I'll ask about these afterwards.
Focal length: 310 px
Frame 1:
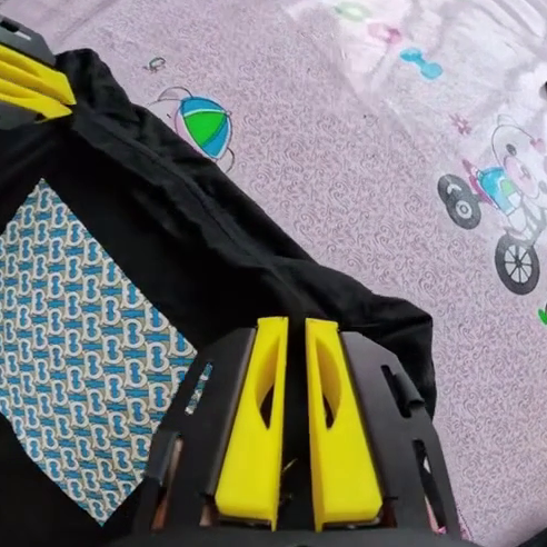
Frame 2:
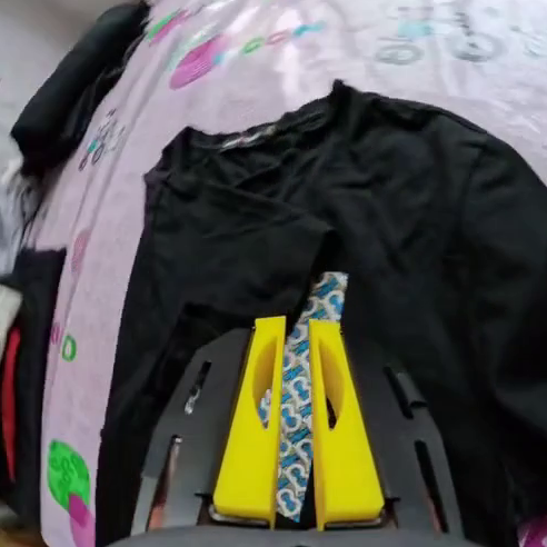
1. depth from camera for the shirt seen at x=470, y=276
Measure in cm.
around 16.0 centimetres
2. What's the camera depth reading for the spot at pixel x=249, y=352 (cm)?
around 9.6 centimetres
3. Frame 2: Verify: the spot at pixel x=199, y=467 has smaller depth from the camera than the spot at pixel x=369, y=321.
yes
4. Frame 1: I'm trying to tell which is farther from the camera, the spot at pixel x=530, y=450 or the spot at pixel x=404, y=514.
the spot at pixel x=530, y=450
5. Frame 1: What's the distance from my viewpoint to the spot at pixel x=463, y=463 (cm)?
around 19.9 centimetres
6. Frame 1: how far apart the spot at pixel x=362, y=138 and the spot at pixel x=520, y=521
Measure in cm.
around 40.2 centimetres
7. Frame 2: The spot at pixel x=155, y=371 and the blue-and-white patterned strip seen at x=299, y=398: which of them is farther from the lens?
the spot at pixel x=155, y=371
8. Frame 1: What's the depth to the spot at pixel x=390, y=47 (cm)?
around 26.7 centimetres
